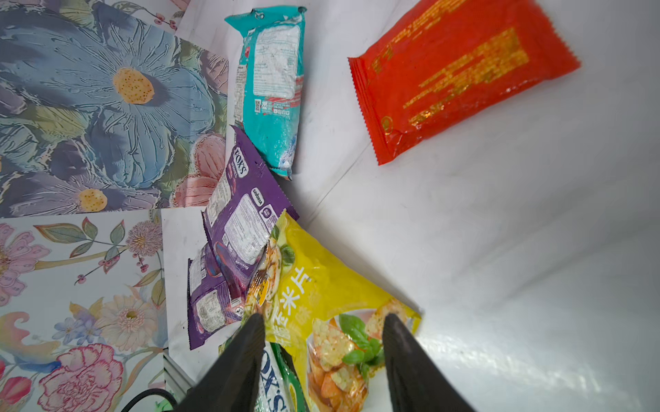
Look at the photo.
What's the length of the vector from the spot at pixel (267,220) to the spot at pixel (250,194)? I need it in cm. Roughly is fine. 4 cm
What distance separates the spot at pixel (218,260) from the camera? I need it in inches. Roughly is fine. 13 in
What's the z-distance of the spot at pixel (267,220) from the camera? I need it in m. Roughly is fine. 0.23 m
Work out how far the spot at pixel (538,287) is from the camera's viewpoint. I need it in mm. 119 mm
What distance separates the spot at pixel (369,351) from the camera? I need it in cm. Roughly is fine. 16 cm
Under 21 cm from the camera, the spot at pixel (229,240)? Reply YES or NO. NO
